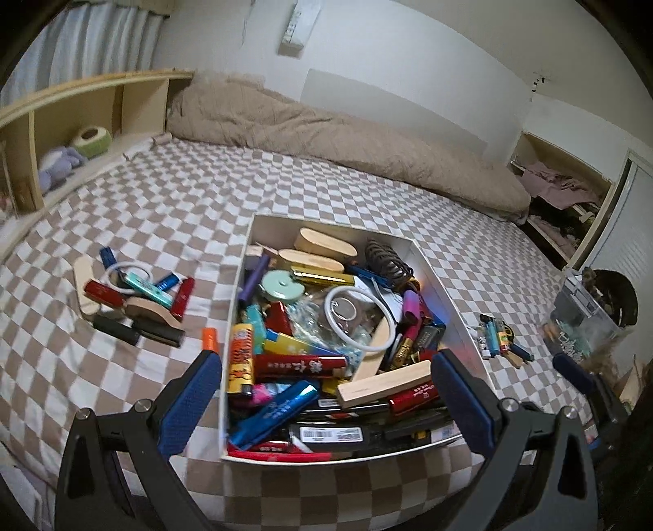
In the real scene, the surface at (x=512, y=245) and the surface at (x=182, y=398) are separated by 127.4 cm, point to point.
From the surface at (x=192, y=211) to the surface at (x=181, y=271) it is 19.8 cm.
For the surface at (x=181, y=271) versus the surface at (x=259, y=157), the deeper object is the surface at (x=259, y=157).
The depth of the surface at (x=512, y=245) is 92.1 cm.
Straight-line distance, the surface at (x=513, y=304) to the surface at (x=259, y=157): 97.4 cm.
